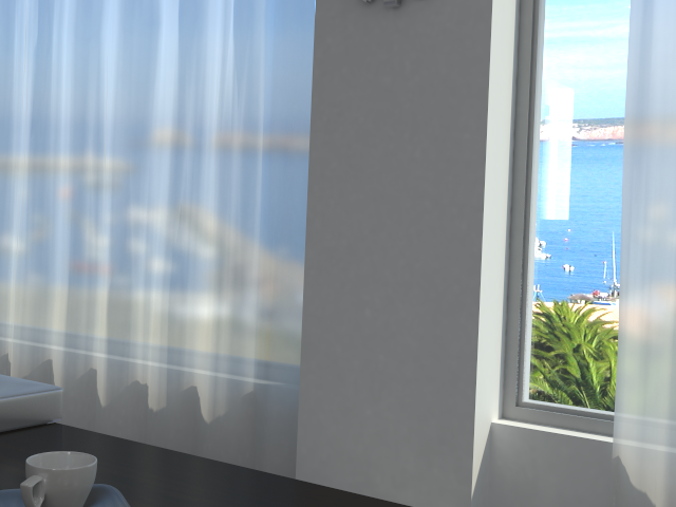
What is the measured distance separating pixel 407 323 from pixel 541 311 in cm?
50

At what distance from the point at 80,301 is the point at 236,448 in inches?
44.6

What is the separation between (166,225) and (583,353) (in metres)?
1.88

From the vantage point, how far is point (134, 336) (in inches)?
172

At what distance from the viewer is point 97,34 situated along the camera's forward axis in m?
4.51

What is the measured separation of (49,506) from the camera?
1.01 meters

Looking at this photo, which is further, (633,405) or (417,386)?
(417,386)

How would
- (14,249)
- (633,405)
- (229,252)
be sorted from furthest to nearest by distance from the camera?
(14,249) → (229,252) → (633,405)

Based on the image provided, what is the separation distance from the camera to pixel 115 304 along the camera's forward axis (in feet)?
14.3

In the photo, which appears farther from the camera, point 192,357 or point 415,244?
point 192,357

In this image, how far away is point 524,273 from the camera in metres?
3.54

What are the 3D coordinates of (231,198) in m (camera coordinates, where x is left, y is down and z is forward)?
(0.46, -0.24, 4.01)

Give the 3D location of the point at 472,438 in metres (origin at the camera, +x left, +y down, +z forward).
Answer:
(-0.47, 0.65, 3.36)

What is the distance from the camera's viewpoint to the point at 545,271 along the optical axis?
351 cm

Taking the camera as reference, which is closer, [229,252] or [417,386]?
[417,386]

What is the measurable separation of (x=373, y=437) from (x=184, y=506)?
252 cm

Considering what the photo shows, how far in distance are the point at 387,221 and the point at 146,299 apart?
4.49 feet

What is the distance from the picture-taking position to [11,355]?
190 inches

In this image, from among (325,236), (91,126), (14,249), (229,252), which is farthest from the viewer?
(14,249)

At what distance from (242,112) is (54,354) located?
1.64 metres

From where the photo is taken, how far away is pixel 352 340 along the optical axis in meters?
3.63

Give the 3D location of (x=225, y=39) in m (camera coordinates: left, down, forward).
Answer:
(0.49, -0.93, 4.02)

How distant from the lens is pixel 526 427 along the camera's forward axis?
11.3 ft
